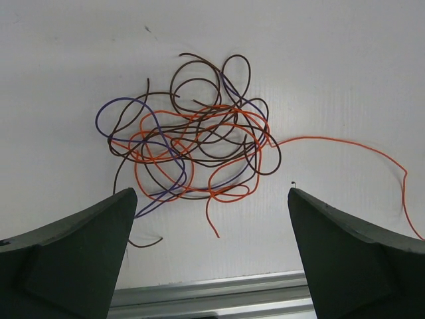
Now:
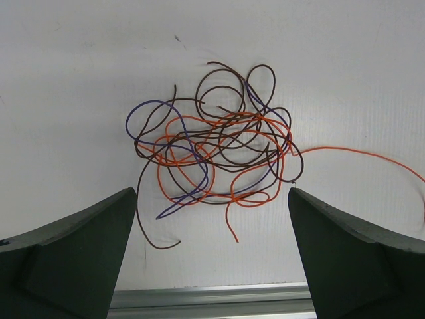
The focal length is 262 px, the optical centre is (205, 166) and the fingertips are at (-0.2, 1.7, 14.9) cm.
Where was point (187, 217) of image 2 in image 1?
[168, 214]
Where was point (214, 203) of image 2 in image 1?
[195, 198]
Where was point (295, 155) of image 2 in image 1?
[273, 146]
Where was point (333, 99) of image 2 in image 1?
[310, 88]
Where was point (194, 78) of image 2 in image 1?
[167, 70]
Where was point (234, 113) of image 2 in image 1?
[209, 107]
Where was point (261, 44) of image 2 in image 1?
[235, 33]
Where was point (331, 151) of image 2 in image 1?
[309, 140]
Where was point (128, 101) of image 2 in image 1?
[99, 97]
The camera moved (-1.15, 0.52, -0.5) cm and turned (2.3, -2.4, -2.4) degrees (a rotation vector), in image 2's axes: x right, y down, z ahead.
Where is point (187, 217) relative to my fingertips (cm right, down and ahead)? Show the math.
Match in image 1: (168, 214)
Lens distortion: small, but the parallax is too slight for a reliable depth
Depth ≈ 28.8 cm
Right of the camera = (x - centre x) · depth / focal length = (187 - 205) · 28.8 / 262 = -2.0 cm
Down from the camera = (y - centre y) · depth / focal length = (217 - 166) · 28.8 / 262 = 5.6 cm
Offset = (right, down, depth) - fingertips = (-2.0, 5.6, 28.8) - (-0.2, 1.7, 14.9) = (-1.8, 3.9, 13.9) cm
Is that point where the fingertips would close? no
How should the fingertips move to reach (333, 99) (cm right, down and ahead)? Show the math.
Match in image 1: (310, 88)
Lens distortion: small
Corrected for the turn = (310, 88) rotated by (-2.3, 2.4, 2.4) degrees = (325, 103)
Parallax in x = 325 - 333 = -8 px, too small to triangulate
Depth ≈ 26.9 cm
Right of the camera ≈ 13.5 cm
Down from the camera ≈ -7.1 cm
Offset = (right, down, depth) - fingertips = (13.5, -7.1, 26.9) - (-0.2, 1.7, 14.9) = (13.7, -8.8, 12.0) cm
Is that point where the fingertips would close? no
